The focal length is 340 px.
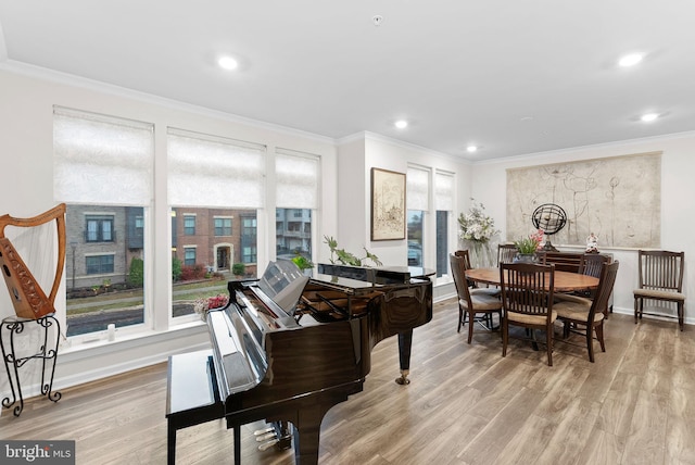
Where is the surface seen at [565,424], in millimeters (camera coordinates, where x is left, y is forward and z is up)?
(-1517, 2383, -1335)

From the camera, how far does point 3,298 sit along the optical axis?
2662 mm

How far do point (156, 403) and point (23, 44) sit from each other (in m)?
2.79

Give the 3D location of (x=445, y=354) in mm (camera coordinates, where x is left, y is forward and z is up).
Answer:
(-1053, 3666, -1309)

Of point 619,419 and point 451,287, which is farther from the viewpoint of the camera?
point 451,287

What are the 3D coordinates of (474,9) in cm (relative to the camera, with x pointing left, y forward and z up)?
(-75, 203, 133)

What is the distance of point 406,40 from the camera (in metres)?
2.38

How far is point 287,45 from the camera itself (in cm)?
245

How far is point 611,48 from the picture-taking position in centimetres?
246

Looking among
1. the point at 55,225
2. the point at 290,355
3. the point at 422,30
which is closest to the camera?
the point at 290,355

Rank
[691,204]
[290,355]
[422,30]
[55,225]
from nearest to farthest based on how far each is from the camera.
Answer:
[290,355], [422,30], [55,225], [691,204]

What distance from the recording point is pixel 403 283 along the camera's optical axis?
101 inches

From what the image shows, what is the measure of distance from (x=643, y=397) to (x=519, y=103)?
2856mm

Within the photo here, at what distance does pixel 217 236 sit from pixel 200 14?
7.96 ft

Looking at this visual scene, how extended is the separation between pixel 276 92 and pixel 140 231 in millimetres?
1946

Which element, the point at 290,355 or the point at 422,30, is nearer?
the point at 290,355

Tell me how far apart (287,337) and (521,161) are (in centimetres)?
598

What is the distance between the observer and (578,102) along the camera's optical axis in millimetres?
3545

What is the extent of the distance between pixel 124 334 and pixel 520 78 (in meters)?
4.36

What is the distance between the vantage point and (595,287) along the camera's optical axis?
142 inches

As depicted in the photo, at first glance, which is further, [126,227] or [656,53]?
[126,227]

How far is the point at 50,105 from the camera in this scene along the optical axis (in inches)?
112

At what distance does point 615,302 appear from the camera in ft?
17.6
